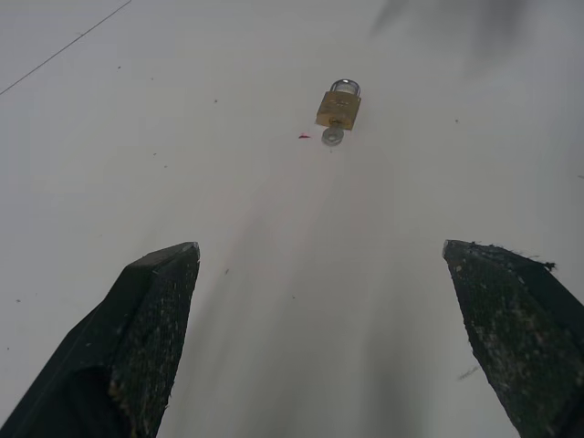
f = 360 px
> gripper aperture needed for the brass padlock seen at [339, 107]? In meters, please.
0.023 metres
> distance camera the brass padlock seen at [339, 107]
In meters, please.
0.224 metres
